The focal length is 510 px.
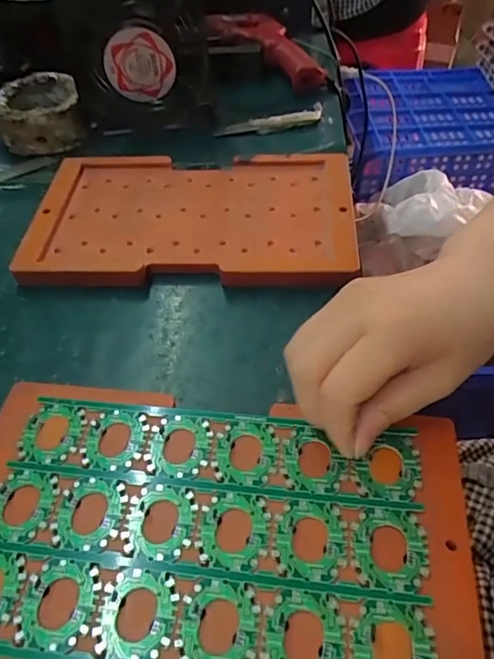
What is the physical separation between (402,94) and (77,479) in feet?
4.04

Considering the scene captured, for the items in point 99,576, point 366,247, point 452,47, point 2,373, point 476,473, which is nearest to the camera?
point 99,576

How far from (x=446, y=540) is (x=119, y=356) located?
0.686 ft

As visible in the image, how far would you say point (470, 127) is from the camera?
1112mm

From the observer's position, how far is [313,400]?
233 millimetres

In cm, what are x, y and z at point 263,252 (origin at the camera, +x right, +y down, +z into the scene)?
(1.1, -5.4, 36.3)

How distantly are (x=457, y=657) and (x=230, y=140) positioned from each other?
43.2cm

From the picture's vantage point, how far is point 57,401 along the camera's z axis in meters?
0.28

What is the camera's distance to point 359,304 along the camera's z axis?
23.8 cm

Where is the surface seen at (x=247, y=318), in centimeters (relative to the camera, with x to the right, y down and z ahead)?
(0.0, -0.7, 33.7)

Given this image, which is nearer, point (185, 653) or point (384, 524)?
point (185, 653)

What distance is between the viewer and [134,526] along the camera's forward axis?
23.3 centimetres

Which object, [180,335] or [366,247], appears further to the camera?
[366,247]

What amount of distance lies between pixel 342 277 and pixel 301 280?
27 millimetres

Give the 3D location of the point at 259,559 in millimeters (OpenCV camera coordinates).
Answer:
(6, 101, 221)

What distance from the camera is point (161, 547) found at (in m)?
0.23

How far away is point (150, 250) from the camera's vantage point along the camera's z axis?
1.209ft

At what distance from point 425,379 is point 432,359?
1.0cm

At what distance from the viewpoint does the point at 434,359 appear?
23.2 centimetres

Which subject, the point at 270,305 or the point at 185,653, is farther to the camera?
the point at 270,305

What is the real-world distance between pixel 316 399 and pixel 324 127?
344mm

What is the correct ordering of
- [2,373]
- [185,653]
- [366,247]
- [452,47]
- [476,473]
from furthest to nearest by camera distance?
[452,47], [366,247], [476,473], [2,373], [185,653]

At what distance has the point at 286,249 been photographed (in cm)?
36.3
